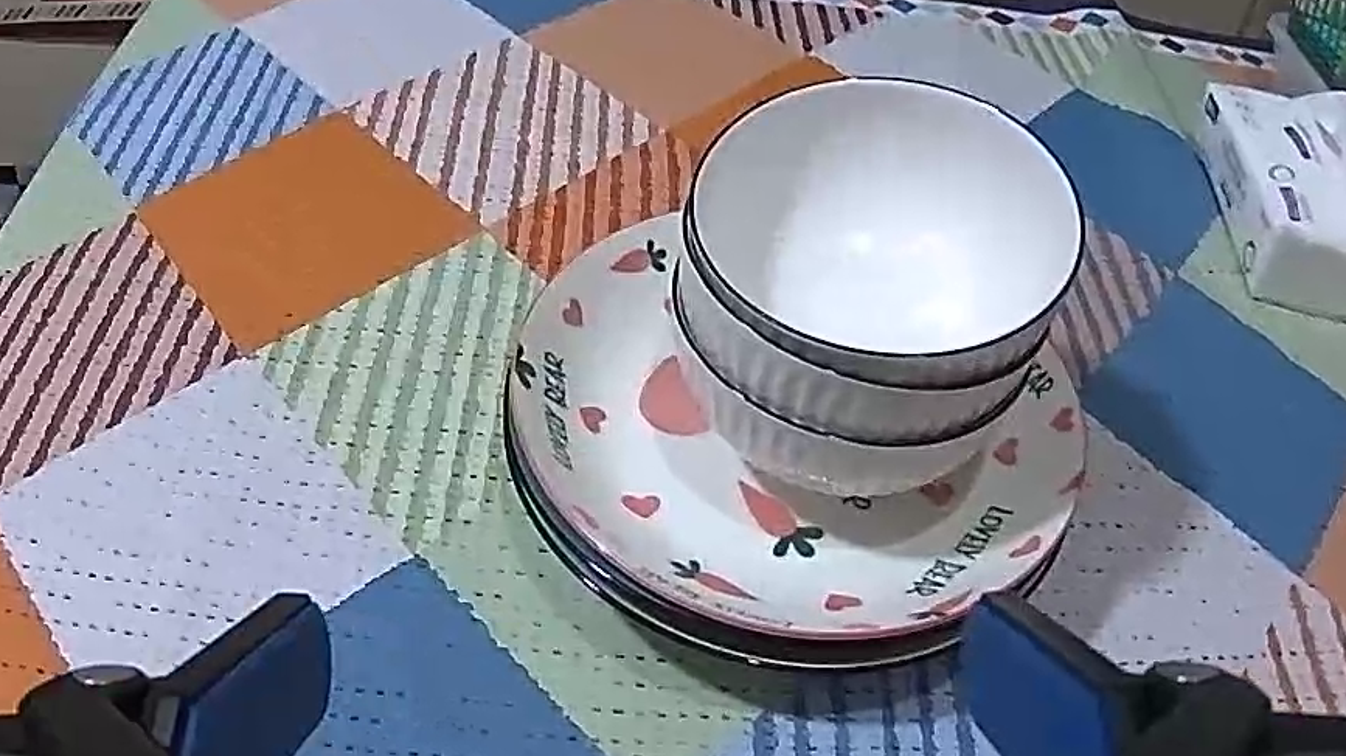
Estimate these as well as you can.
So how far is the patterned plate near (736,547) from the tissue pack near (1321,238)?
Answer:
34.3cm
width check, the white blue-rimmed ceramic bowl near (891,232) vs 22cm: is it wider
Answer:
no
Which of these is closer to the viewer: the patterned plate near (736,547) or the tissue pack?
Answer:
the patterned plate
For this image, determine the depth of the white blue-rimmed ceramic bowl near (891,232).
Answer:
35.5cm
